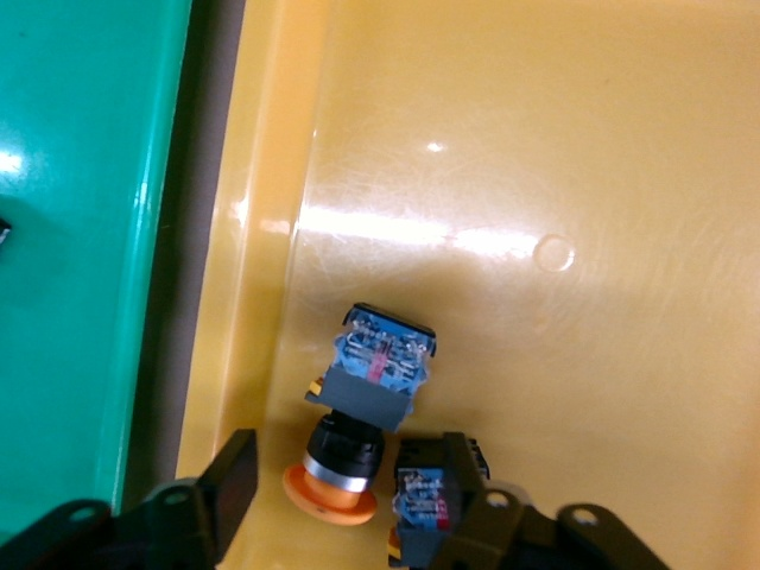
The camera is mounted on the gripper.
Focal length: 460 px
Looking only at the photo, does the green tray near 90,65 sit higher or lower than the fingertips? higher
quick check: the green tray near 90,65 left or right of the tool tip left
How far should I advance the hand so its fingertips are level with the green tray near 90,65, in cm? roughly 5.3 cm
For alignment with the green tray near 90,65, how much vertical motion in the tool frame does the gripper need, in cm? up by 15.1 cm
